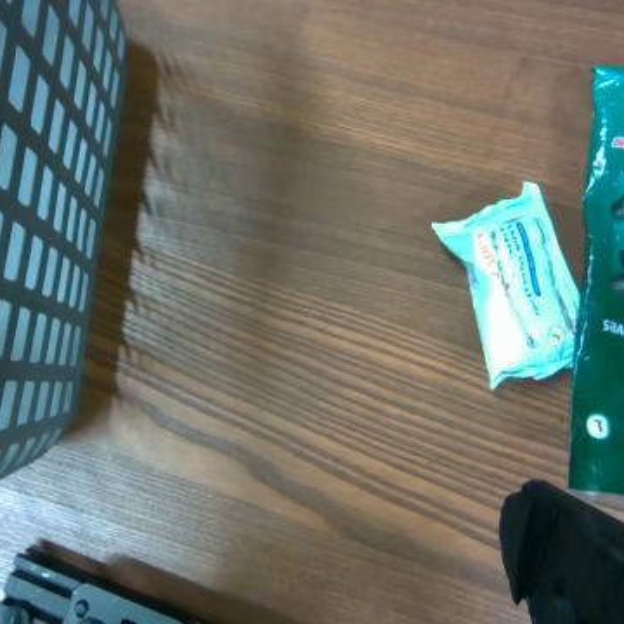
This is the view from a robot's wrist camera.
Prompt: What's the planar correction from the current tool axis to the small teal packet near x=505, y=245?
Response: right: 6.6in; down: 1.9in

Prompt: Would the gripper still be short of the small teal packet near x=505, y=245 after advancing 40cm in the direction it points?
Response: no

